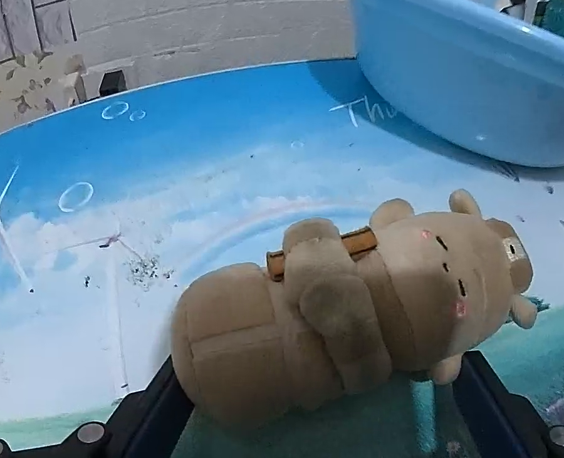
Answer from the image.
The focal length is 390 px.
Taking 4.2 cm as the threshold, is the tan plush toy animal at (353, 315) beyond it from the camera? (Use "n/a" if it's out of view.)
yes
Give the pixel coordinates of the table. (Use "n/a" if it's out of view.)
(209, 183)
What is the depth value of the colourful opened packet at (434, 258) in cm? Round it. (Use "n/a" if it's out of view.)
n/a
